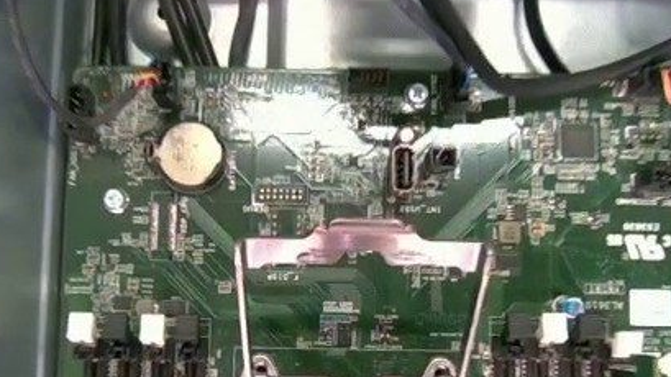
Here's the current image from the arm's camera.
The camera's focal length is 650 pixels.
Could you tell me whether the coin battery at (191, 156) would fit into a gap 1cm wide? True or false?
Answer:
false
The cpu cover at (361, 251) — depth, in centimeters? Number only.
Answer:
19.6
